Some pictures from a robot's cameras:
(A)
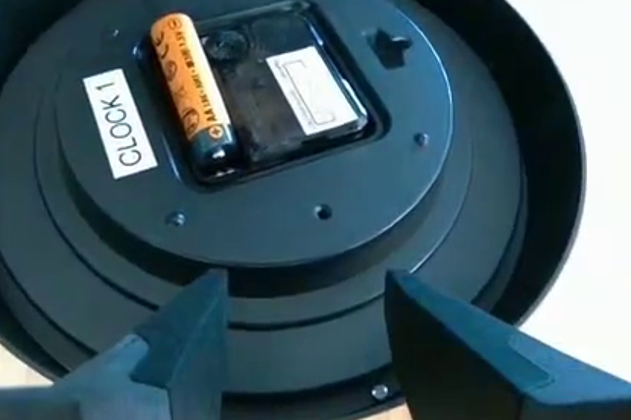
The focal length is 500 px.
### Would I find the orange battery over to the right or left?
Left

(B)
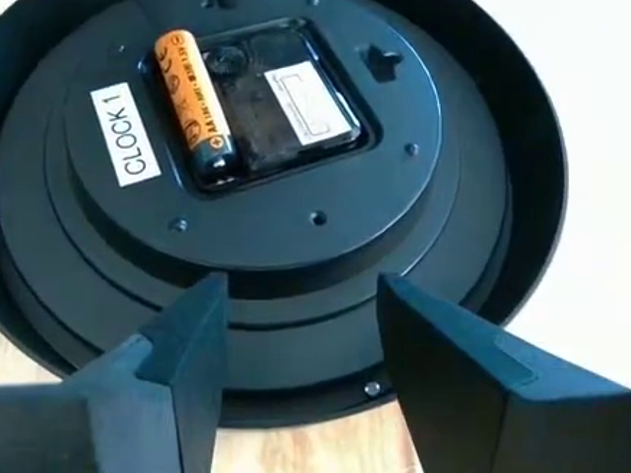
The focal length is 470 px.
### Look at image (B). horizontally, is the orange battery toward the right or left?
Left

